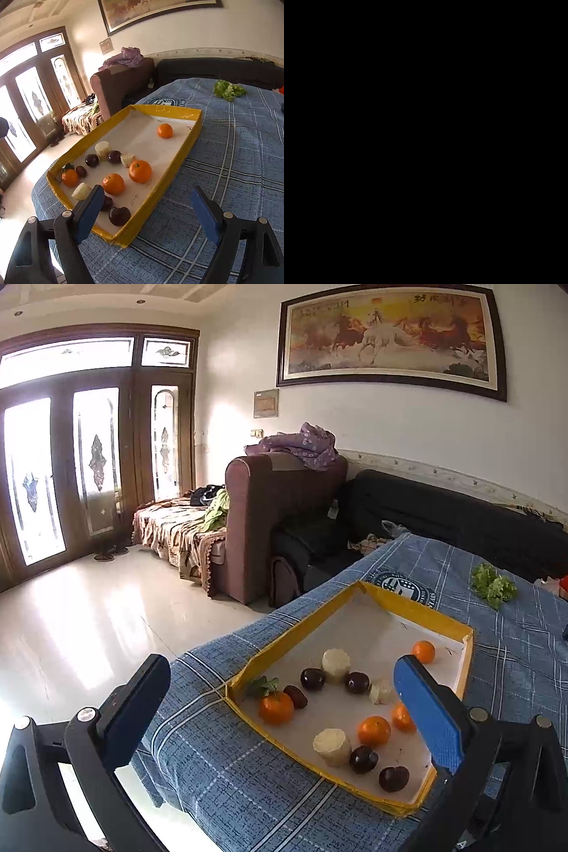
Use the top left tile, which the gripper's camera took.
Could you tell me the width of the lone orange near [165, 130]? 35 mm
